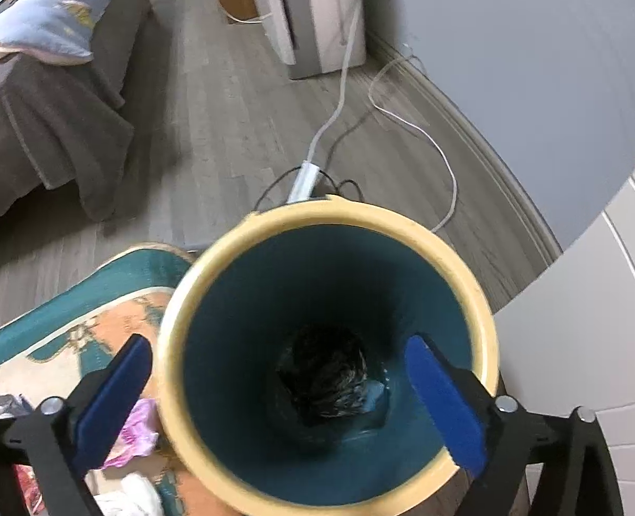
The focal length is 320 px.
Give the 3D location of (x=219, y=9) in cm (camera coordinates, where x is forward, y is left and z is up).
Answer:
(124.3, 46.4, 128.3)

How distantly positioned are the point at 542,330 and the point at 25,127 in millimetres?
895

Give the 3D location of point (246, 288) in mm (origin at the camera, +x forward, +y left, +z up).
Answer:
(293, 66, -29)

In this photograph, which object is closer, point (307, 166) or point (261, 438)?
point (261, 438)

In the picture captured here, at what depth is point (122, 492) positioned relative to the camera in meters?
0.190

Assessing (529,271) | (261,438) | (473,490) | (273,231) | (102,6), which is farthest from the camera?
(102,6)

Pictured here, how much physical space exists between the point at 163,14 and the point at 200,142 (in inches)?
58.72

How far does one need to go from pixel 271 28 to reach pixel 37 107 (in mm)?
675

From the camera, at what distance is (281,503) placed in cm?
17.0

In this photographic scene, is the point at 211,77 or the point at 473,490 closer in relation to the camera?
the point at 473,490

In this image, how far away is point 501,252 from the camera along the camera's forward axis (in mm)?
516

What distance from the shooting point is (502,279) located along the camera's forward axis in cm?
49.4

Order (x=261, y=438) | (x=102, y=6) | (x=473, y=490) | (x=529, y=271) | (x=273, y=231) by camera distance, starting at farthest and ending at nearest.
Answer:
1. (x=102, y=6)
2. (x=529, y=271)
3. (x=261, y=438)
4. (x=273, y=231)
5. (x=473, y=490)

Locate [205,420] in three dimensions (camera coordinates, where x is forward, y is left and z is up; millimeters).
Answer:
(225, 86, -132)

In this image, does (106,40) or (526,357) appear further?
(106,40)

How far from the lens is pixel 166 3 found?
1.534 meters

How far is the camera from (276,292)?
1.084ft

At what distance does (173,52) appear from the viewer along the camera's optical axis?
3.401ft

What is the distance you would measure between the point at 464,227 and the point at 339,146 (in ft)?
1.010

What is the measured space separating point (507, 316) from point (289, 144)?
0.550 m

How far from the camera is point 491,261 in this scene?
1.680 feet

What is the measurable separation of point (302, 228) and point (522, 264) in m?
0.448

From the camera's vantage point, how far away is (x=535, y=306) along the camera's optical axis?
314mm
